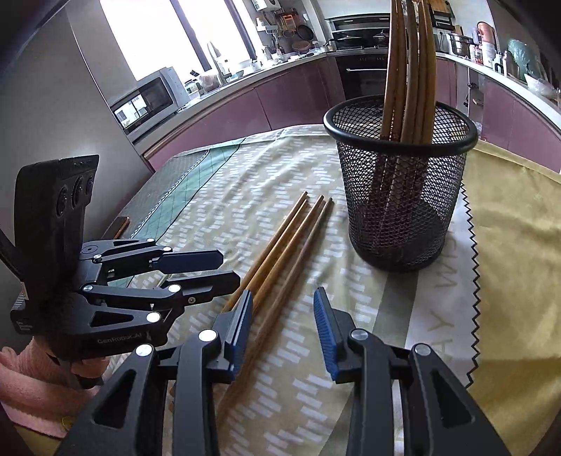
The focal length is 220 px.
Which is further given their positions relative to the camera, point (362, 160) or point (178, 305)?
point (178, 305)

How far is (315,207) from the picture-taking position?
20.0 centimetres

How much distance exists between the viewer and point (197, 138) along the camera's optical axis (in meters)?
0.77

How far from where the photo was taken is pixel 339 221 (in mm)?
184

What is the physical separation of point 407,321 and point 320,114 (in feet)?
6.75

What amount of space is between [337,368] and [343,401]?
5.8cm

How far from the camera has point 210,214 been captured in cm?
25.6

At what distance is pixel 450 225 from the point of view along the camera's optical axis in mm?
142

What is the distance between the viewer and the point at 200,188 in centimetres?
31.3

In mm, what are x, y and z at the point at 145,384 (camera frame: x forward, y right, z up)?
(48, -45, -47)

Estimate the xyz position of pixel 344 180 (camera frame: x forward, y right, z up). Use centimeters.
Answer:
(12.5, 3.9, 3.8)

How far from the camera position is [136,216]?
1.144 feet

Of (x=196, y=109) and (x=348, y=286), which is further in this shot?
(x=196, y=109)

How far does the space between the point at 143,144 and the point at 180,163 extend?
32.5 centimetres

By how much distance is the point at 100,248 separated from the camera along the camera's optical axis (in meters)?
0.14

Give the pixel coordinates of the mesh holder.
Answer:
[399, 182]
